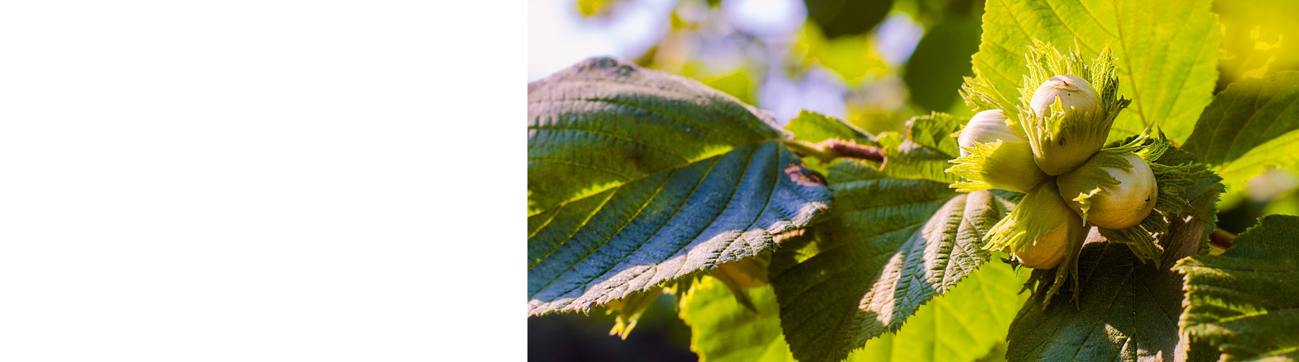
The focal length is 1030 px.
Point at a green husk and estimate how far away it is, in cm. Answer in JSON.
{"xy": [998, 168], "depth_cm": 21.0}
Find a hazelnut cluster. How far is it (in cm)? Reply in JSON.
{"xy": [1056, 162], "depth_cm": 20.4}
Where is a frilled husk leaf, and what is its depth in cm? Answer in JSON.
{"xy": [1078, 127], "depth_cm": 20.0}
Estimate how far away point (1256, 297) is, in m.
0.19
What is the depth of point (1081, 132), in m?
0.20
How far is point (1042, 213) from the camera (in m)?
0.21
